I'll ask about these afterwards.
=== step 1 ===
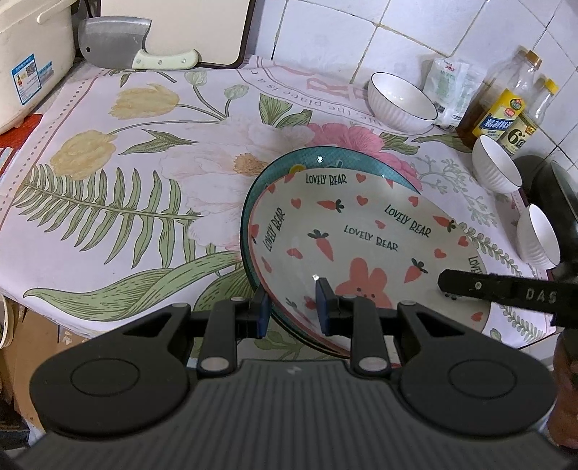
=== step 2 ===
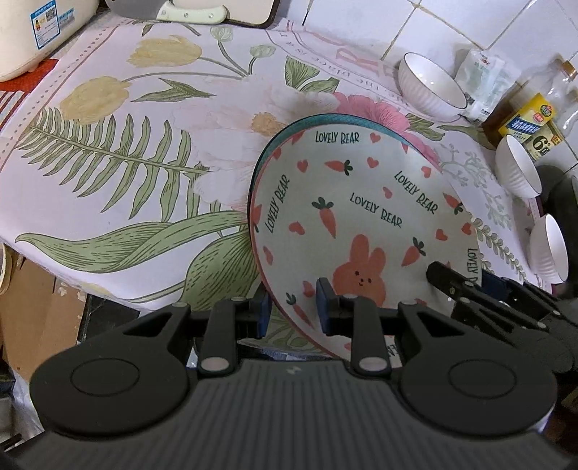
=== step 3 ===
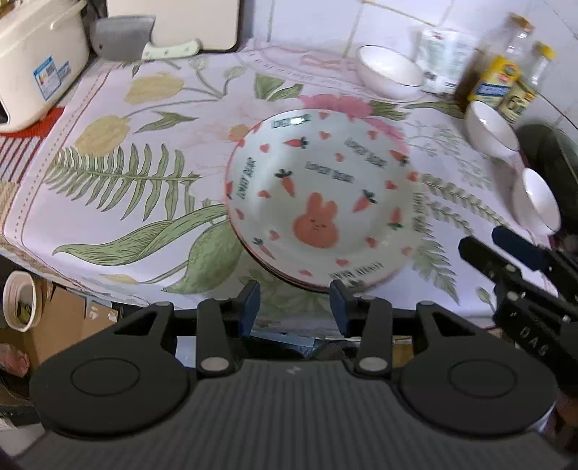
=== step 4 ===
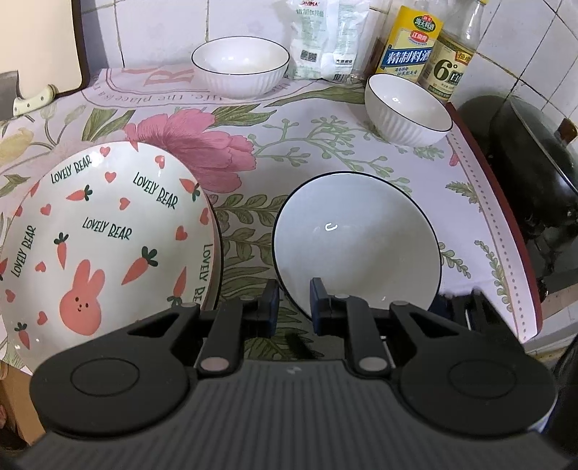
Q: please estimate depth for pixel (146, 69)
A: Roughly 0.331 meters.
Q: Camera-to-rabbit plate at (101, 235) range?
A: Roughly 0.177 meters.
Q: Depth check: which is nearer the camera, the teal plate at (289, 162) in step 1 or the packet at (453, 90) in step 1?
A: The teal plate.
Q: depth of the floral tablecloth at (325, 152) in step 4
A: Roughly 0.290 meters.
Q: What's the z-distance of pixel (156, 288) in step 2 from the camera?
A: Roughly 0.179 meters.
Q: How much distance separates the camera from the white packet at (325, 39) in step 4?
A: Roughly 0.306 meters.
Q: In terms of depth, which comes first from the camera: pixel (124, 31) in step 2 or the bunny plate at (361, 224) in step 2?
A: The bunny plate at (361, 224) in step 2.
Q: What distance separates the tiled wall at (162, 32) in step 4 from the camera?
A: Roughly 0.302 meters.
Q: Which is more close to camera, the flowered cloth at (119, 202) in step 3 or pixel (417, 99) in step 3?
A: The flowered cloth at (119, 202) in step 3.
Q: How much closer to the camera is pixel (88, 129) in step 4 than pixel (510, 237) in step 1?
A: 0.095 meters.
